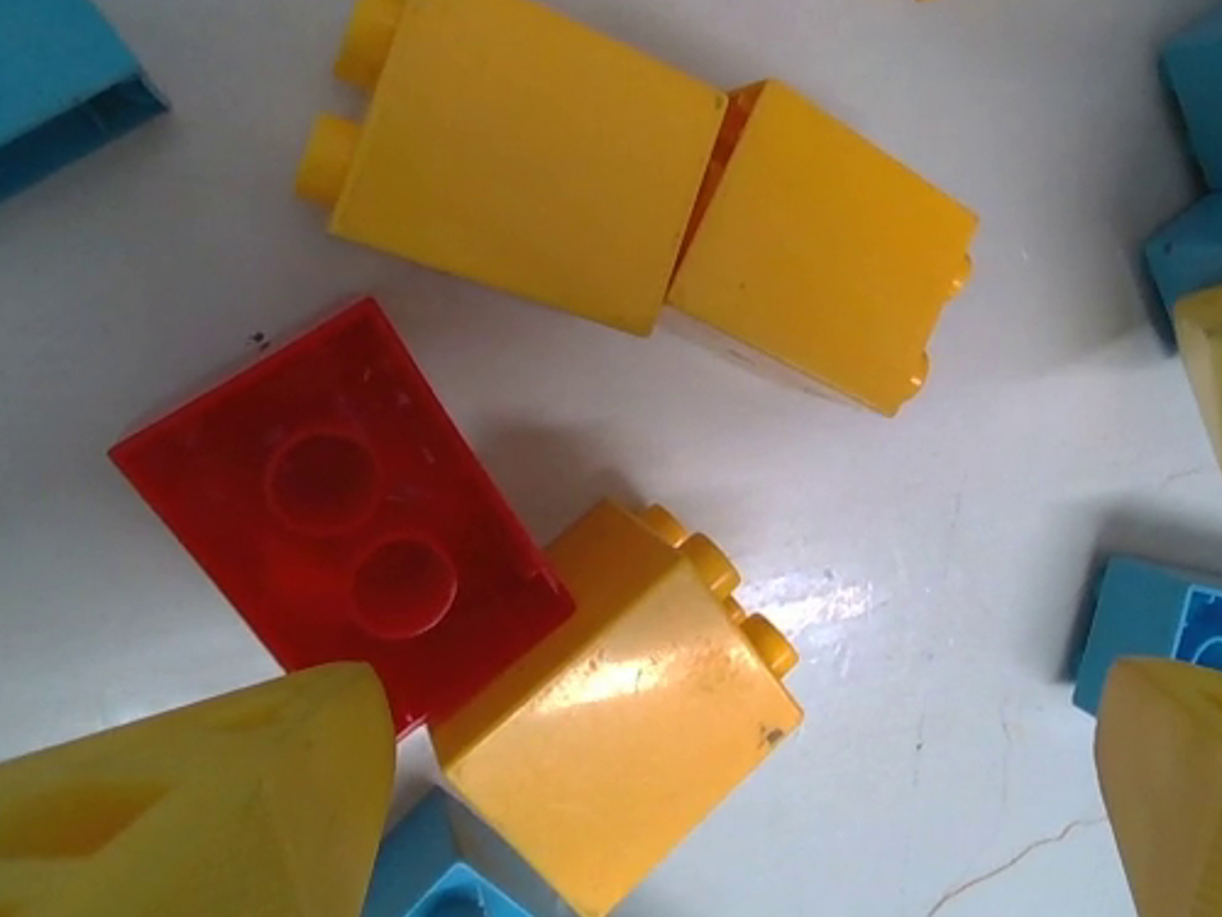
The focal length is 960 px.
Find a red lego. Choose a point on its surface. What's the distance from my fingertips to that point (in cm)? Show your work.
Where the fingertips would meet: at (743, 711), depth ≈ 9.4 cm
Red lego: at (336, 502), depth ≈ 11.2 cm
Ahead = object depth − fingertip depth = 11.2 − 9.4 = 1.8 cm
Right of the fingertips ≈ -4.7 cm
Down from the fingertips ≈ -1.7 cm
Straight-line distance = √(ahead² + right² + down²) = √(1.8² + (-4.7)² + (-1.7)²) = 5.3 cm
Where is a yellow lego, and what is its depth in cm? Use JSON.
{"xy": [617, 734], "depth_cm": 12.0}
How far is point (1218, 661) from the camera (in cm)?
18.9
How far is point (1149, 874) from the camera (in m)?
0.084
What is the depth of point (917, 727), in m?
0.182
